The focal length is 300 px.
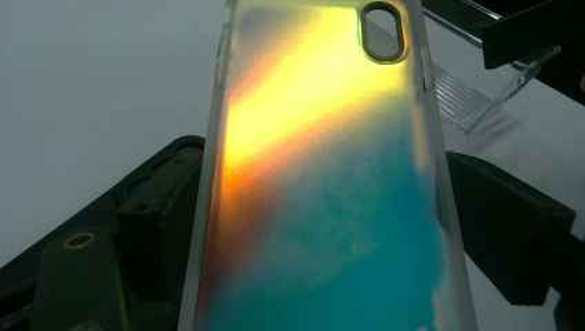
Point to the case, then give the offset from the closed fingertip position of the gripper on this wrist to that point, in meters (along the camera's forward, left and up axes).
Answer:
[324,181], offset (-0.027, 0.001, -0.002)

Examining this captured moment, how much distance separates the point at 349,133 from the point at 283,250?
38mm

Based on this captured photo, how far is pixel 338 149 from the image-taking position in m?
0.09

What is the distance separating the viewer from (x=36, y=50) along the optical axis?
0.23m

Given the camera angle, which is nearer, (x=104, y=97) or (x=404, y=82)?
(x=404, y=82)

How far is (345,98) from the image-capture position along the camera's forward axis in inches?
3.58

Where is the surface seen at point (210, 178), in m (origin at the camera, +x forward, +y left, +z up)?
(0.085, 0.023, -0.004)

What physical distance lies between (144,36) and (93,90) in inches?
3.43

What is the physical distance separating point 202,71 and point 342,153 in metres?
0.21

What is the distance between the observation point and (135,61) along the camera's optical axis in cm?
24.6

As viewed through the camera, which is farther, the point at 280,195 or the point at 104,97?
the point at 104,97

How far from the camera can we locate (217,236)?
0.08 meters

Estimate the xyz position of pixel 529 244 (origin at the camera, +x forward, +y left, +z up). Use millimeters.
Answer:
(70, -56, -19)

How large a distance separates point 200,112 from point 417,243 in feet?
0.61

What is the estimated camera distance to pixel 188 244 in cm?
8.0

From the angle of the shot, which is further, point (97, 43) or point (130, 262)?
point (97, 43)

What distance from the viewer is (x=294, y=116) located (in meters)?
0.09

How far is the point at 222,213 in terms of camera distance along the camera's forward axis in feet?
0.27
